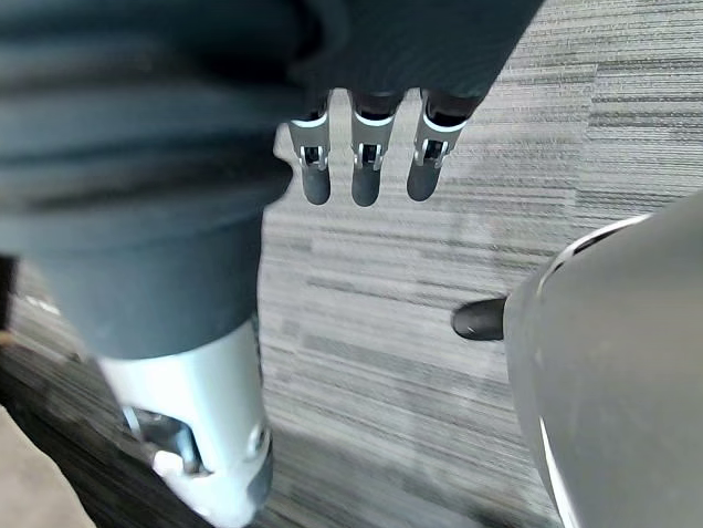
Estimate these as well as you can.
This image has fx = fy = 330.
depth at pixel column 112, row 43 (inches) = 1.6
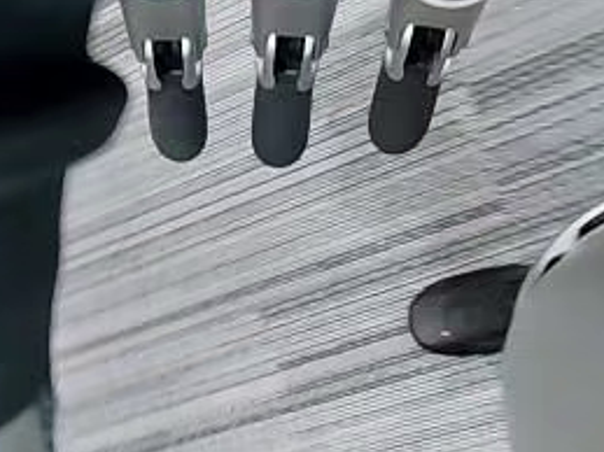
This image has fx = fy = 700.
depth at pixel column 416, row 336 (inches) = 24.5
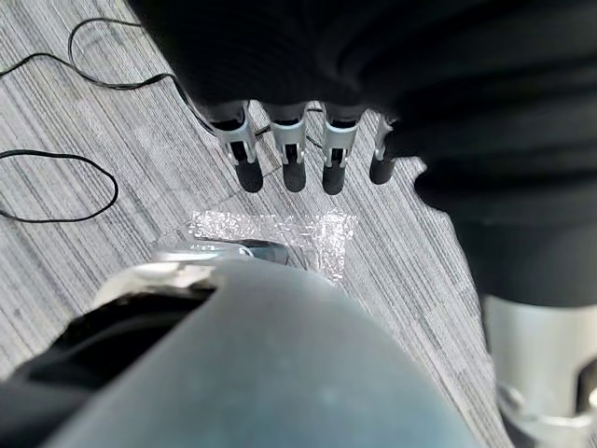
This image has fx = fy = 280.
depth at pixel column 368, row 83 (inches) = 2.5
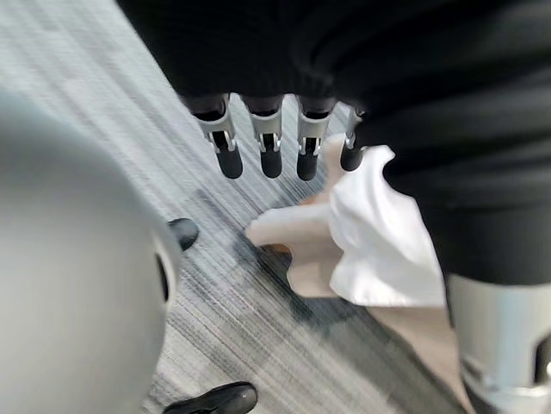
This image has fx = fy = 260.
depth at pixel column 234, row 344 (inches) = 23.2
